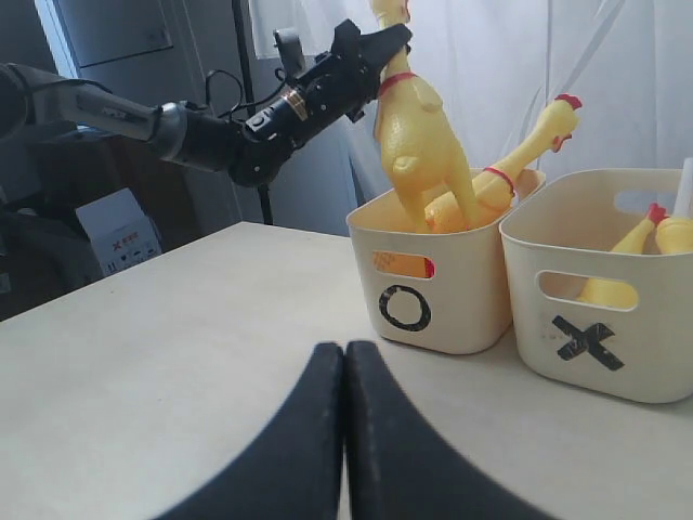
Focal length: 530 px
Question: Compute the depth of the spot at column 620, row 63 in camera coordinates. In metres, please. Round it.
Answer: 0.70m

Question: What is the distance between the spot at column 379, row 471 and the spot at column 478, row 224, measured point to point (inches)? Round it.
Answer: 21in

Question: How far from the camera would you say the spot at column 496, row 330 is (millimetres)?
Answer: 566mm

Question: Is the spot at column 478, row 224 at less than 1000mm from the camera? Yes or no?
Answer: yes

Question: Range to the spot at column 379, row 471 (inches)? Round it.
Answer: 3in

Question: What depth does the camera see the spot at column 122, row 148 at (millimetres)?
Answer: 2001mm

